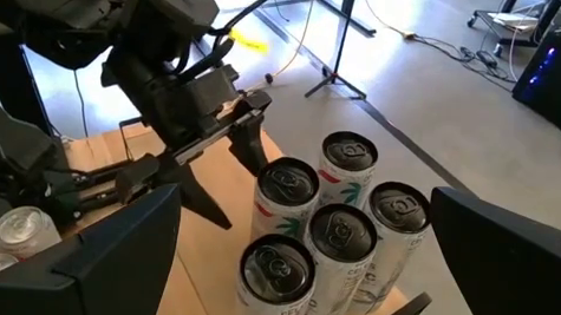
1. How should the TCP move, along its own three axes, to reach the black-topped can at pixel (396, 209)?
87 mm right, then 116 mm down, then 182 mm forward
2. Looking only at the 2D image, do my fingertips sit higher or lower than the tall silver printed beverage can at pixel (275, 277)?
Higher
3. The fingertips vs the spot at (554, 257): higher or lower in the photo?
Higher
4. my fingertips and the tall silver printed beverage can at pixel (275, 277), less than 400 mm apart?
Yes
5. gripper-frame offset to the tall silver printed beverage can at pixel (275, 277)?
13 mm left, then 130 mm down, then 116 mm forward
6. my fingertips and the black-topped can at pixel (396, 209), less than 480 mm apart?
Yes
